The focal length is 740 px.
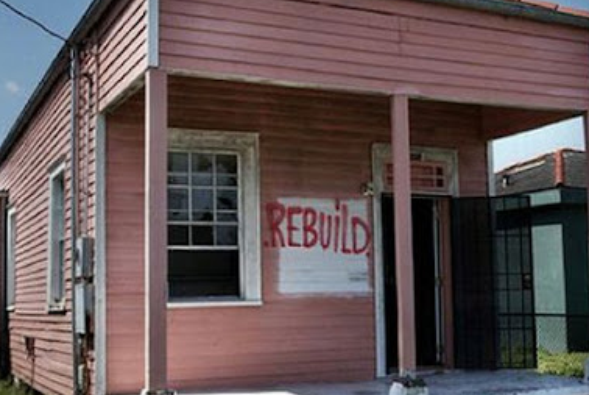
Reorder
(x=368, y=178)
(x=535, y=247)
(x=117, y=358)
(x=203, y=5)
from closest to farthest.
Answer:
(x=203, y=5)
(x=117, y=358)
(x=368, y=178)
(x=535, y=247)

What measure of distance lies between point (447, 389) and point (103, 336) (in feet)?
10.5

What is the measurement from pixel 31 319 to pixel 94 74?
4243 millimetres

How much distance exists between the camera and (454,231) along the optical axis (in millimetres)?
8607

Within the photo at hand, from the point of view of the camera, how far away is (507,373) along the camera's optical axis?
799 centimetres

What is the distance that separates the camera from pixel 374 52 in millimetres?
6334

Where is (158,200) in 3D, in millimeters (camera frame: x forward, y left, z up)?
(5294, 978, -22)

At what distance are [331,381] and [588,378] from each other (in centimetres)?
243

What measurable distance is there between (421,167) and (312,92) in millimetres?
1626

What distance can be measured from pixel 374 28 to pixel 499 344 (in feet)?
13.6

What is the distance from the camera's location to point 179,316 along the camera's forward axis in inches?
275

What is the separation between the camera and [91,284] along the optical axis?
22.3 ft

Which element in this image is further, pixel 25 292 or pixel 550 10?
pixel 25 292

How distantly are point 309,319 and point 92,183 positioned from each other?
2545mm

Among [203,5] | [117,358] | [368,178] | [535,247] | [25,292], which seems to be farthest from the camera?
[535,247]

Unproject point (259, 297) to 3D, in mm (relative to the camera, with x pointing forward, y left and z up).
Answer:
(7315, 347, -986)

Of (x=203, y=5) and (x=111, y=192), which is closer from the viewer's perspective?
(x=203, y=5)

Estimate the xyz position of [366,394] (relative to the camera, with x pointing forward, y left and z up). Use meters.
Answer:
(6.65, -0.65, -1.76)

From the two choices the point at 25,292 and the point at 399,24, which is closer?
the point at 399,24

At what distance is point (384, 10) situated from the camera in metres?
6.37

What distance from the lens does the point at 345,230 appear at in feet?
25.9

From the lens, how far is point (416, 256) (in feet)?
28.9

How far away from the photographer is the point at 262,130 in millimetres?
7587
